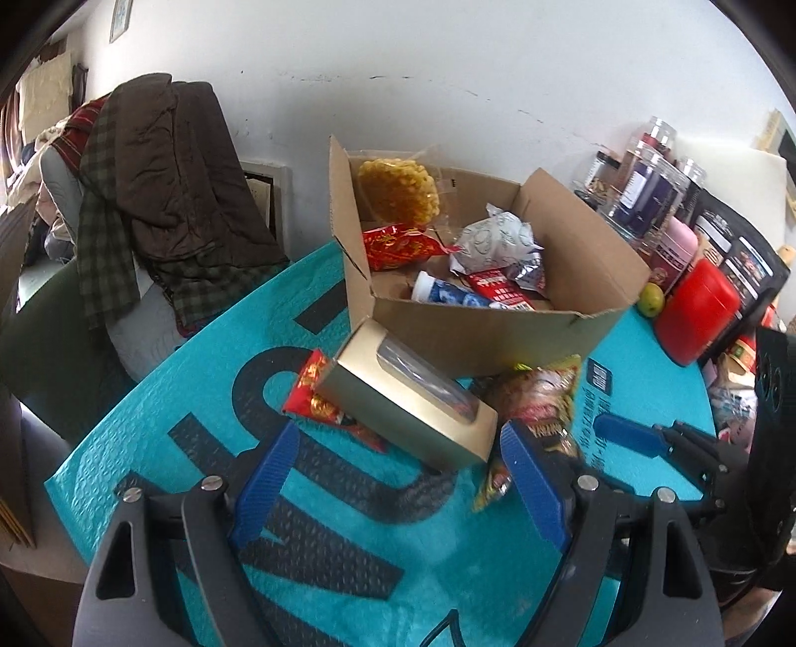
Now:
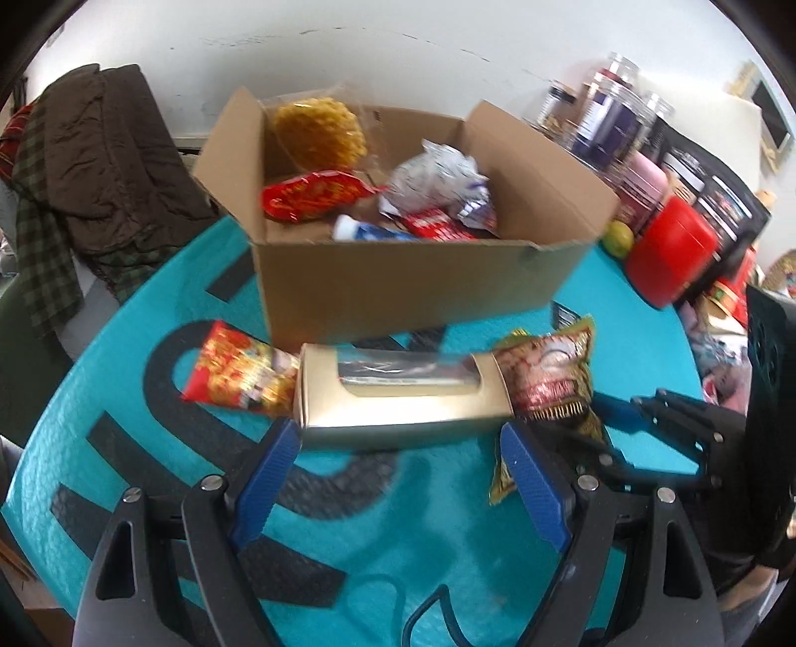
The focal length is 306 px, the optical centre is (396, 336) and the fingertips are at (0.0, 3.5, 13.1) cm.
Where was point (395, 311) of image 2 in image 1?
[463, 361]
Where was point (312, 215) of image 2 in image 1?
[391, 266]
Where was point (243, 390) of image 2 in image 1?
[339, 409]
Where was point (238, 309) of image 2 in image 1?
[324, 341]
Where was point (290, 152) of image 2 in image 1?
[370, 203]
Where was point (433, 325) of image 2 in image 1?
[490, 373]
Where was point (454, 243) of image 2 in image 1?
[515, 309]
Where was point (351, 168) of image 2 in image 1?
[425, 225]
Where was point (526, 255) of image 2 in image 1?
[571, 321]
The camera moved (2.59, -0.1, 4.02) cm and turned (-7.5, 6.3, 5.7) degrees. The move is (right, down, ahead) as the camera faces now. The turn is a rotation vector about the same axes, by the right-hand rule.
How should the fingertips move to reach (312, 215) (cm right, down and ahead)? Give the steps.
Match in image 1: (391, 266)
Lens distortion: too large to triangulate
Depth by eye ≈ 23.5 cm
Right of the camera ≈ -7.0 cm
Down from the camera ≈ -10.1 cm
From the fingertips = (right, down, depth) - fingertips = (-7.0, -10.1, 23.5) - (0.0, 3.5, 13.1) = (-7.0, -13.6, 10.4) cm
If I closed now, would that point be between the fingertips? no
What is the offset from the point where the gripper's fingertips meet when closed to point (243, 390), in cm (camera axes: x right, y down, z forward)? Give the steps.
Match in image 1: (339, 409)
Lens distortion: too large to triangulate
Depth by eye ≈ 13.7 cm
Right of the camera ≈ -7.7 cm
Down from the camera ≈ 2.7 cm
From the fingertips = (right, down, depth) - fingertips = (-7.7, 2.7, 13.7) - (0.0, 3.5, 13.1) = (-7.7, -0.8, 0.6) cm
If I closed now, would that point be between the fingertips? no
